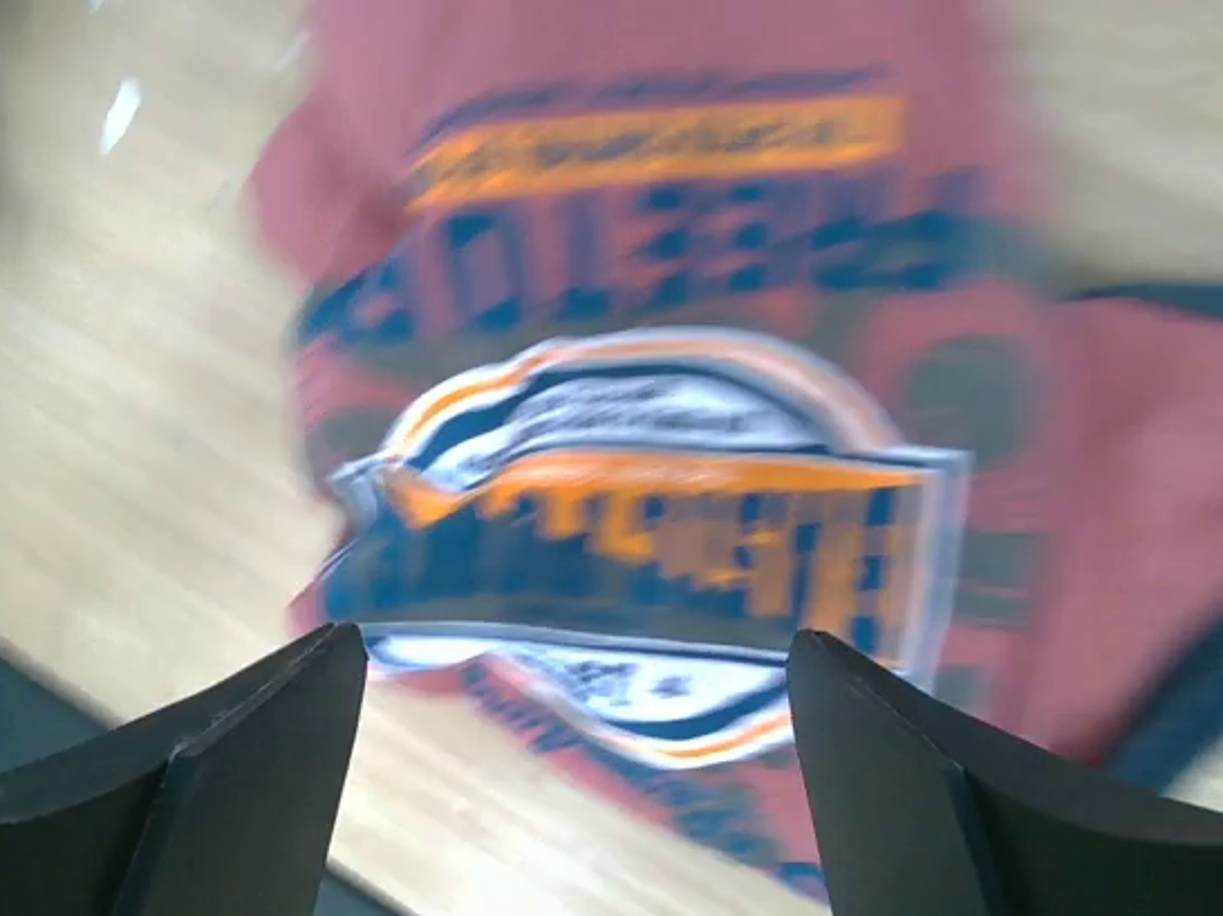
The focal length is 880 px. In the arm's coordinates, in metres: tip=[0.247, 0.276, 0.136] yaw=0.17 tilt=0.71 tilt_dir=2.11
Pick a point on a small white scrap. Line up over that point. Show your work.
Small white scrap: pixel (126, 101)
Where the gripper would land: (667, 543)
Gap right in the picture ≈ -0.195 m
Gap up in the picture ≈ 0.127 m
Picture right, in the arm's axes = (cos(yaw), sin(yaw)) = (cos(0.17), sin(0.17)) = (0.986, 0.169)
Picture up, in the arm's axes = (-sin(yaw), cos(yaw)) = (-0.169, 0.986)
Move = gap right × picture right + gap up × picture up = -0.195 × (0.986, 0.169) + 0.127 × (-0.169, 0.986) = (-0.214, 0.092) m
Goal = tip + move = (0.247, 0.276) + (-0.214, 0.092) = (0.033, 0.368) m
Length of the move = √((-0.214)² + 0.092²) = 0.233 m
Lined up before the move (within 0.02 m)? 0.233 ≥ 0.02, so no
